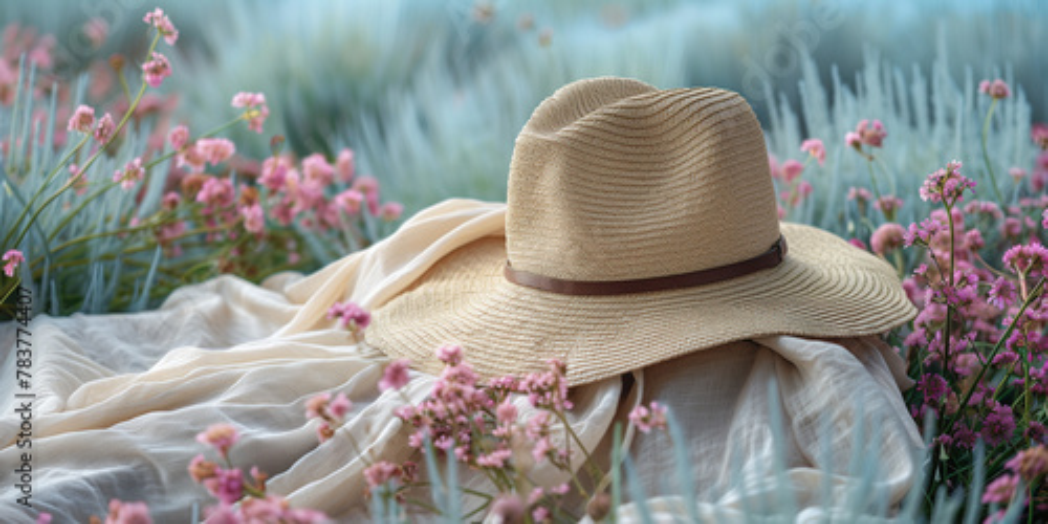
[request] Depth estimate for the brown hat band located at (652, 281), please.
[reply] Roughly 1.124 m.
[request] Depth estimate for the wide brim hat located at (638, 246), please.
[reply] Roughly 1.118 m.
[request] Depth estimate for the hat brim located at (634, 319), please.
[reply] Roughly 1.112 m.
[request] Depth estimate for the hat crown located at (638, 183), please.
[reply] Roughly 1.137 m.
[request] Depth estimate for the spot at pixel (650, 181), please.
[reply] Roughly 1.136 m.
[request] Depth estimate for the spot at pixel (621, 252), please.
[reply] Roughly 1.122 m.
